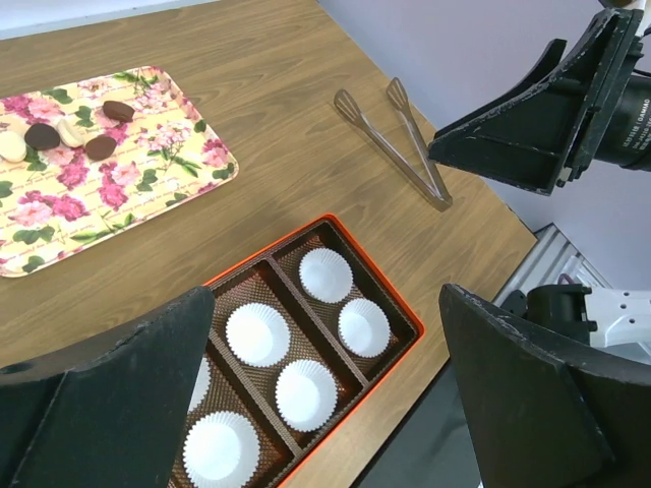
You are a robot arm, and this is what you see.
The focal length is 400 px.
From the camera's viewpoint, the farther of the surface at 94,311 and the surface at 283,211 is the surface at 283,211.
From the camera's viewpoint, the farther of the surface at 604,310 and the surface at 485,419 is the surface at 604,310.
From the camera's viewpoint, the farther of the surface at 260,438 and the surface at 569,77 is the surface at 260,438.
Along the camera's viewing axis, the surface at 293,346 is 45.9 centimeters out.
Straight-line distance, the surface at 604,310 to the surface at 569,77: 33.1 centimeters.
